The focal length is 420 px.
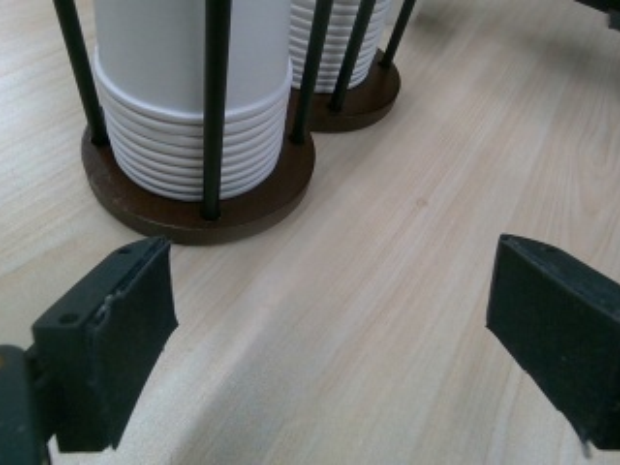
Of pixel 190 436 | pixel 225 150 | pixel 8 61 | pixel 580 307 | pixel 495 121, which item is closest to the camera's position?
pixel 580 307

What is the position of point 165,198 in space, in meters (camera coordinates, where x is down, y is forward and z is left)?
(-0.014, 0.172, 0.060)

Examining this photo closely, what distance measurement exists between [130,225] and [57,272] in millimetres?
33

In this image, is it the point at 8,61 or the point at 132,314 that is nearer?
the point at 132,314

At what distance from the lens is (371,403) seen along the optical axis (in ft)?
0.49

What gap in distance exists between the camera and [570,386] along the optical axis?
0.07 m

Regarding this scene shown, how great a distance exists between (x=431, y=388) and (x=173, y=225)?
11.6cm

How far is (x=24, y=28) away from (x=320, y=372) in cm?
26.2

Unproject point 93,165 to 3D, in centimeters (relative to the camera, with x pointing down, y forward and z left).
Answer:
(-2.9, 17.5, 9.2)

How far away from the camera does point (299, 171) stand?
19.8 cm

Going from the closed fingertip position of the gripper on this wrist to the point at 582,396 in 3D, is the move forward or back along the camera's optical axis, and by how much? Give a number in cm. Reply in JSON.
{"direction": "back", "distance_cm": 4.3}

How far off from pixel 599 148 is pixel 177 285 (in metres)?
0.28

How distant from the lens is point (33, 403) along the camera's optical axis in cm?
5.2

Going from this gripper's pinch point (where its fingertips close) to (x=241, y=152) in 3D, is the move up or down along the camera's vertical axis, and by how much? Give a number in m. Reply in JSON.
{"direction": "up", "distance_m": 0.039}

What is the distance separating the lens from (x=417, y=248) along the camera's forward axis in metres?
0.20

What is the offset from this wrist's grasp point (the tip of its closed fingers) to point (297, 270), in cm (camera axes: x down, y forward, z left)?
(0.8, 6.3, 1.0)

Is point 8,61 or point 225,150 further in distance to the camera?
point 8,61

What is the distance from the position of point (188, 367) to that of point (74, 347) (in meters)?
0.09

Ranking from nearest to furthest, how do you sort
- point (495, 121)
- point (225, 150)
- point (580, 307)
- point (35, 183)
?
point (580, 307) < point (225, 150) < point (35, 183) < point (495, 121)

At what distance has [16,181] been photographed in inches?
6.85

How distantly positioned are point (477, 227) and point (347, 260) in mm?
76

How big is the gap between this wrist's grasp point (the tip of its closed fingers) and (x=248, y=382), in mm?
59

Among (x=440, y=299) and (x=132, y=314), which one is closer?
(x=132, y=314)

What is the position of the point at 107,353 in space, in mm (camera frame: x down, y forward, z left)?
(20, 67, 33)

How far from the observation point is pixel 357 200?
0.21m

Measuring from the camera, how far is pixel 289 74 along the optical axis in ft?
0.54

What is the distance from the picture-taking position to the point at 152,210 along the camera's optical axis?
0.548ft
